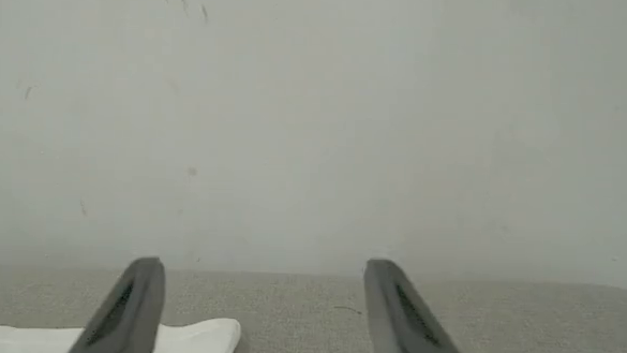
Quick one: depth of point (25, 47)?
Roughly 19.1 inches from the viewpoint.
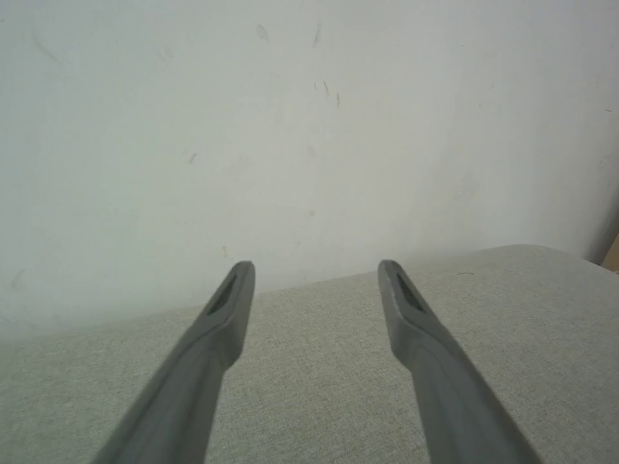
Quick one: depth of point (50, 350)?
Roughly 11.1 inches from the viewpoint.
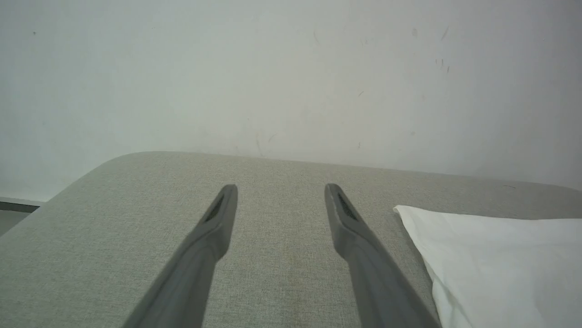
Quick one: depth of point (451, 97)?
Roughly 20.3 inches from the viewpoint.
